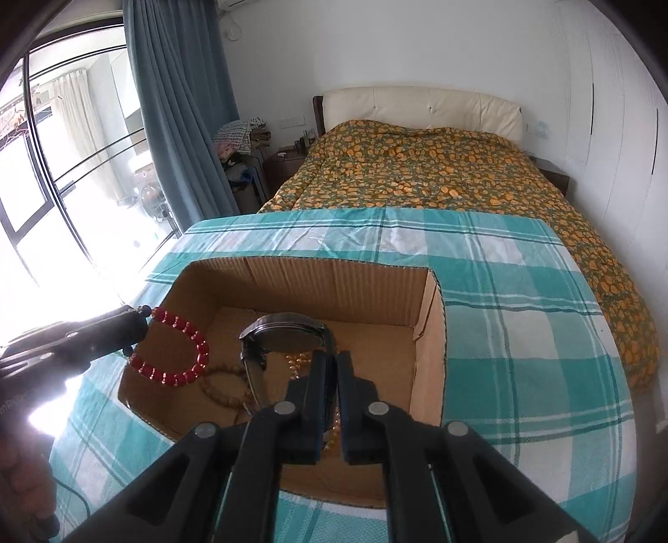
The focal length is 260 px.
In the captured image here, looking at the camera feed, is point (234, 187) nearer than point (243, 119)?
Yes

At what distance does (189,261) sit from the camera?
47.9cm

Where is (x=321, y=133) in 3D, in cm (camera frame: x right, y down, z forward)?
(-6.5, -133.0, 191.5)

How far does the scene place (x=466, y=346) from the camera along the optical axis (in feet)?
0.84

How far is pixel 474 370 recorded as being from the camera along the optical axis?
0.768 feet

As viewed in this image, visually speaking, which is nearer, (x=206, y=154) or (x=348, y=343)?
(x=348, y=343)

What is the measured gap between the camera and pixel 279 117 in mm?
1936

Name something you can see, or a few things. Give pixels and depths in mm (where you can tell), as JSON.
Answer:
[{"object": "wristwatch", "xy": [284, 334], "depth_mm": 129}, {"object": "pale wooden bead bracelet", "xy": [221, 386]}, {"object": "orange-patterned cover", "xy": [439, 167], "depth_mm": 1347}, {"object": "teal-and-white checked cloth", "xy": [522, 334], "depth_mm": 246}, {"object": "blue curtain", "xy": [175, 105], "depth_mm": 1085}]

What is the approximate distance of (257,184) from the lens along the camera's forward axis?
2.07 meters

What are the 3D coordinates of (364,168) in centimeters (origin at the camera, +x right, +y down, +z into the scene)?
(21.7, -75.1, 146.0)

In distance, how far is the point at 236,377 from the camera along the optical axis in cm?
26.9

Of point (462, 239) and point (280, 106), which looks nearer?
point (462, 239)

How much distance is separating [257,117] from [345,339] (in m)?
2.47

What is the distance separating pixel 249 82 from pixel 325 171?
4.481 ft

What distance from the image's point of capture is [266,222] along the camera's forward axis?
53.1 centimetres

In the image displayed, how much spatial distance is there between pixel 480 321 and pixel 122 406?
1.647 ft

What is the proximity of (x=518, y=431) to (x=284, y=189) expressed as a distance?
4.732 ft

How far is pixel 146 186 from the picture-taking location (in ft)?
5.99
